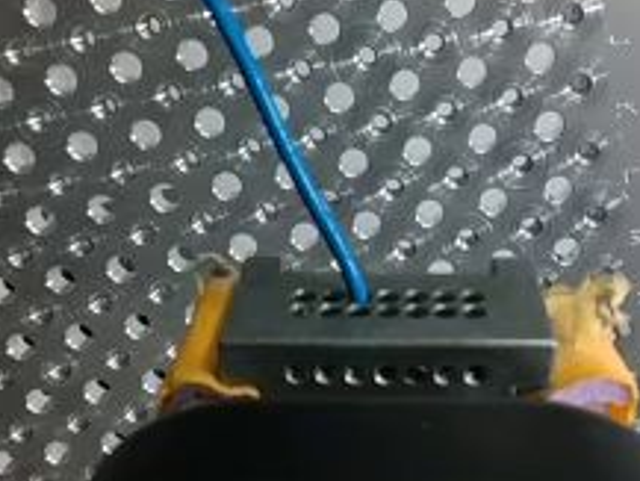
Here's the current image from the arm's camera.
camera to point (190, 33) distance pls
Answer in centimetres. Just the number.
26.5
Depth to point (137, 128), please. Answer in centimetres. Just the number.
27.4
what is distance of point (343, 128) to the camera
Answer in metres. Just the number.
0.268
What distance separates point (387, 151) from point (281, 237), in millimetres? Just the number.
43
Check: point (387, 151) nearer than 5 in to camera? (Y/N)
N.
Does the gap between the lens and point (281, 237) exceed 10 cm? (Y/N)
Y.
